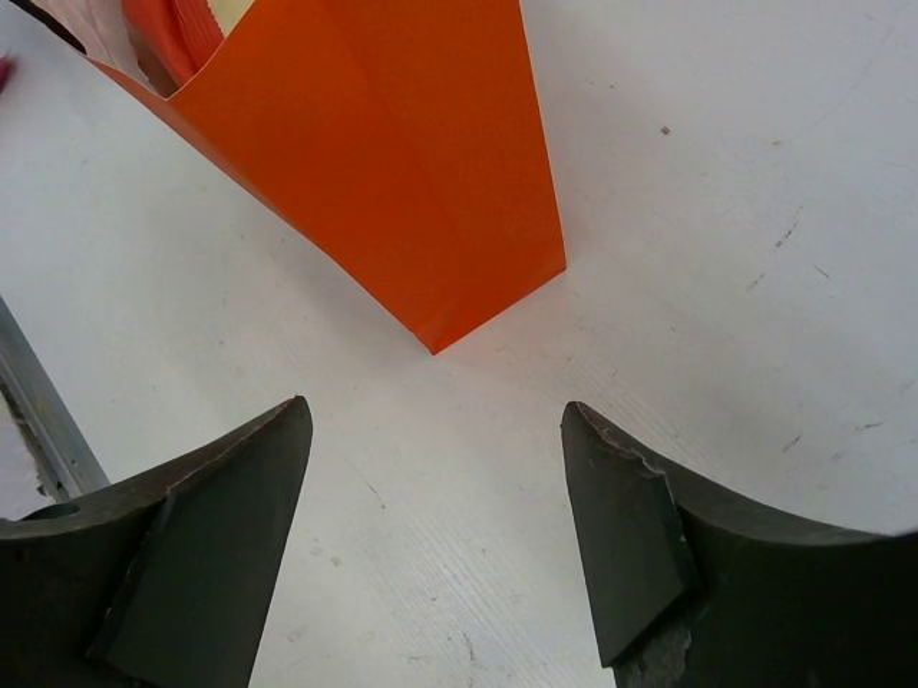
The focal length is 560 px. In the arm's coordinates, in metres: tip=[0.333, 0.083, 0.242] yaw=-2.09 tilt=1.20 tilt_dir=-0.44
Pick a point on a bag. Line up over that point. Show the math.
Bag: at (380, 122)
Going straight down, the gripper lands at: (519, 481)
Gap right in the picture ≈ -0.025 m
Gap up in the picture ≈ 0.109 m
Picture right, in the arm's axes = (cos(yaw), sin(yaw)) = (cos(-2.09), sin(-2.09)) = (-0.496, -0.868)
Picture up, in the arm's axes = (-sin(yaw), cos(yaw)) = (0.868, -0.496)
Move = gap right · picture right + gap up · picture up = -0.025 · (-0.496, -0.868) + 0.109 · (0.868, -0.496) = (0.107, -0.032) m
New position = tip + move = (0.333, 0.083) + (0.107, -0.032) = (0.440, 0.051) m
Length of the move = √(0.107² + (-0.032)²) = 0.112 m
Already lined up (within 0.02 m)? 0.112 ≥ 0.02, so no
